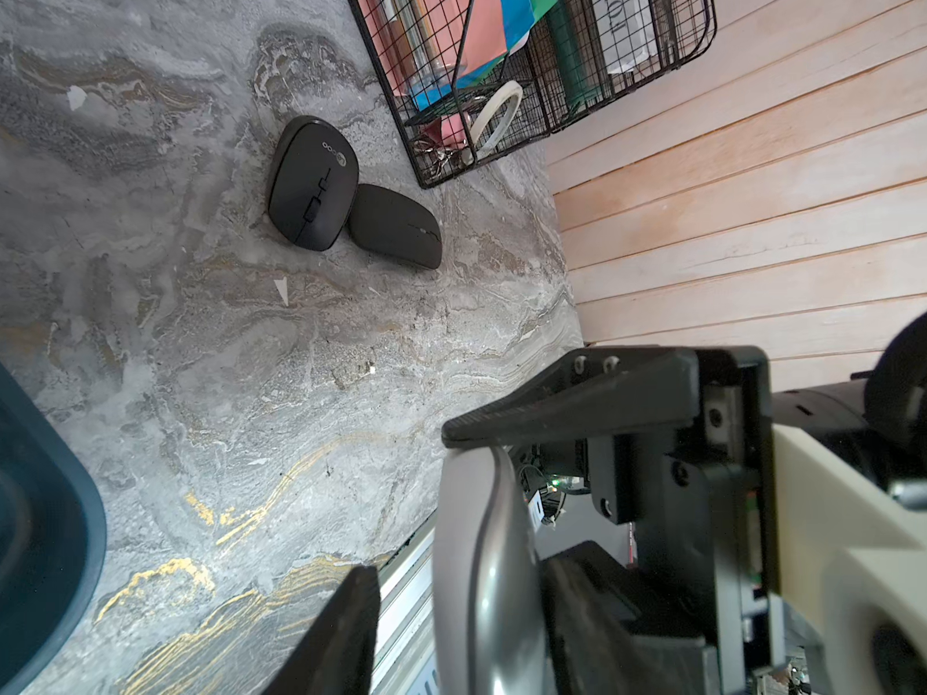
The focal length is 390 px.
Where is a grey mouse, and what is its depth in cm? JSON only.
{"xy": [316, 169], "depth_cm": 27.5}
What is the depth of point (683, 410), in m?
0.115
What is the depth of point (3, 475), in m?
0.168
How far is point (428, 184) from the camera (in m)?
0.402
